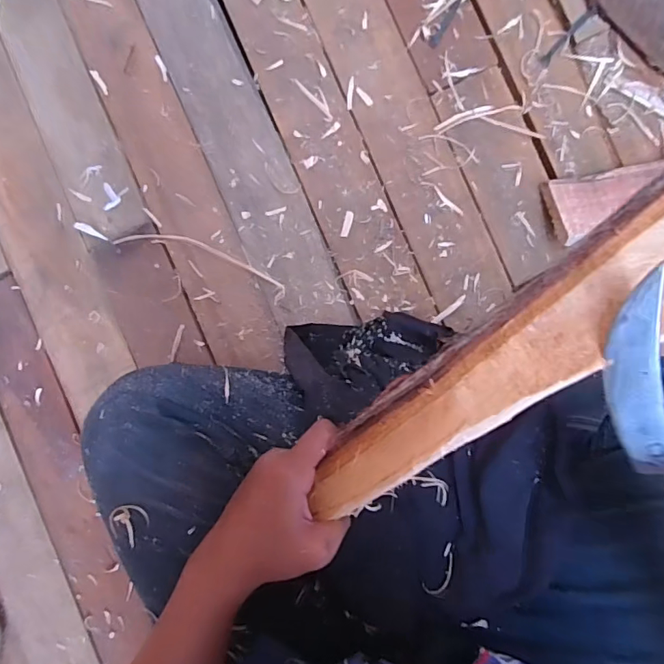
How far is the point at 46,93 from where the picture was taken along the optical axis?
25.37 inches

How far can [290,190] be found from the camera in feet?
1.995

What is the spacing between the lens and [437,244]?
0.598 meters

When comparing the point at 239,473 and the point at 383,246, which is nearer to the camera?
the point at 239,473

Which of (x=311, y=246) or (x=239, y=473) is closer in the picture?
(x=239, y=473)

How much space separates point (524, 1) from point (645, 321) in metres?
0.531

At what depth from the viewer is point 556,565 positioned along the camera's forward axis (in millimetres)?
380

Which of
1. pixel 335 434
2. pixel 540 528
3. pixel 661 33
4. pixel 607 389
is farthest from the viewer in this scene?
pixel 661 33

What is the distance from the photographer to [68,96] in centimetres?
64.1

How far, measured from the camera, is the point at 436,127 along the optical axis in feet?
1.999

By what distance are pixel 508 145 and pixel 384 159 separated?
0.462 ft

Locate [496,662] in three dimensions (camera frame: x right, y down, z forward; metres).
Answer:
(0.126, 0.254, 0.358)

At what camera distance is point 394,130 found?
61.4cm

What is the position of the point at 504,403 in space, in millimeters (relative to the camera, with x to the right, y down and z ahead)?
(96, 41, 277)

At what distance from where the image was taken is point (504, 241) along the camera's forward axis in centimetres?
59.2

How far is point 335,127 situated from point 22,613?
72.8 cm

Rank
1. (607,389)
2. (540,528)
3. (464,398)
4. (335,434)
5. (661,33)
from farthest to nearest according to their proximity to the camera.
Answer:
1. (661,33)
2. (540,528)
3. (335,434)
4. (464,398)
5. (607,389)

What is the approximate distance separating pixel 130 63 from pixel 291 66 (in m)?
0.208

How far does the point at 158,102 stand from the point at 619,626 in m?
0.728

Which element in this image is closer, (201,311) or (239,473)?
(239,473)

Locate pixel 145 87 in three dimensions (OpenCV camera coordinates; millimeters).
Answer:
(-236, -305, 642)

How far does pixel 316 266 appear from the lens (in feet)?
1.967

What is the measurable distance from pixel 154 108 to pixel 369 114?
10.53 inches
